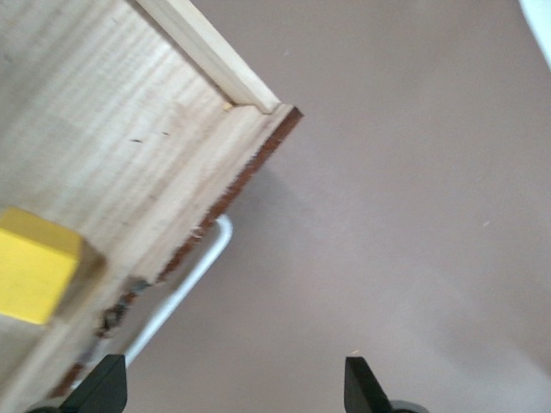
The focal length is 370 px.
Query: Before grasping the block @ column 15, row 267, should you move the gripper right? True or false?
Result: False
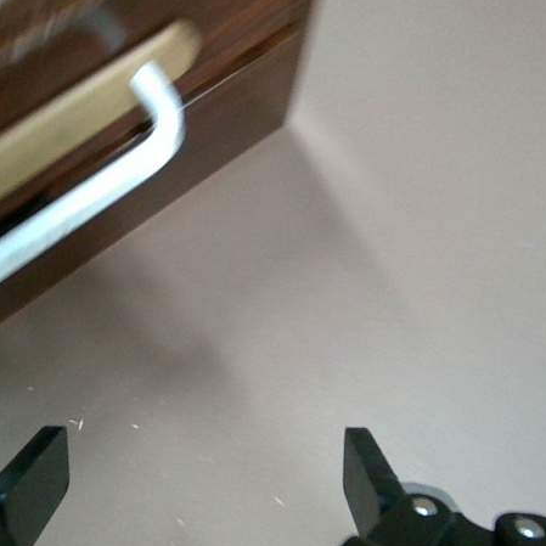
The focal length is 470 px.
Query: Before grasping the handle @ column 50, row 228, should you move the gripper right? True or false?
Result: False
